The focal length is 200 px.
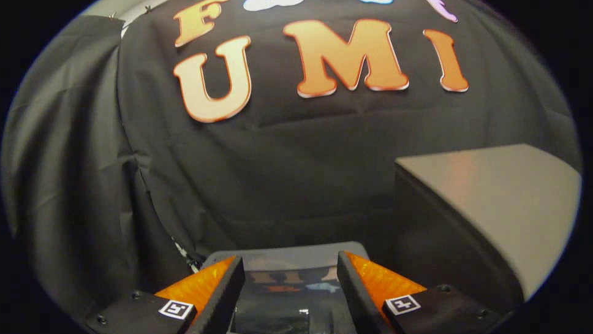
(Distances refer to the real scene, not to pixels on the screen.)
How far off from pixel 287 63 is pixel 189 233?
898 mm

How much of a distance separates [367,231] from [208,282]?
73.7cm

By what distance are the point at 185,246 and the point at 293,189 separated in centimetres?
61.1

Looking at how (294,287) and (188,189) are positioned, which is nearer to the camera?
(294,287)

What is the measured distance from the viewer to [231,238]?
2.667ft

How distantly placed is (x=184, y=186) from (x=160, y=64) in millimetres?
641

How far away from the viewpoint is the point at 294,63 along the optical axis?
546 millimetres

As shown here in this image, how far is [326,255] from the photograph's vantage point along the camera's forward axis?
1.293 feet

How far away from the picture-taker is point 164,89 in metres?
0.614

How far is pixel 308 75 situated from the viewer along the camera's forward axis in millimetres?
553

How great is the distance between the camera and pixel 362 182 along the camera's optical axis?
0.648 metres

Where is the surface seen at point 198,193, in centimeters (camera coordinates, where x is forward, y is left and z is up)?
(75.9, 41.4, -12.9)

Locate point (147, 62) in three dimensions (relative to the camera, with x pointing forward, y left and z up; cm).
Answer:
(55.5, 65.6, 55.0)

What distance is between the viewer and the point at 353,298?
0.087 m

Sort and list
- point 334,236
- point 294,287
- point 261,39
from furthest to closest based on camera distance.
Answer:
point 334,236
point 261,39
point 294,287

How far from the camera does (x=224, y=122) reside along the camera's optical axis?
2.091 ft

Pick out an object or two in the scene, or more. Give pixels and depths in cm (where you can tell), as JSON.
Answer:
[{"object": "booth wall", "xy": [272, 159], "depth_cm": 66.0}, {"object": "dark top-loading washing machine", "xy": [285, 318]}, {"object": "grey flat-topped table", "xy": [496, 195]}]

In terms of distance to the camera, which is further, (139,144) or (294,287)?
(139,144)
